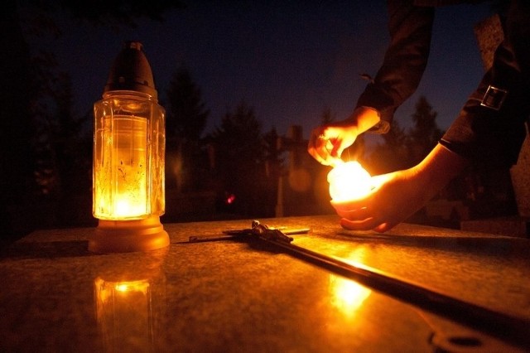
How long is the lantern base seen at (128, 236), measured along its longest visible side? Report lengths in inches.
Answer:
4.5
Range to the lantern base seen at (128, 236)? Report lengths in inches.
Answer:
21.4
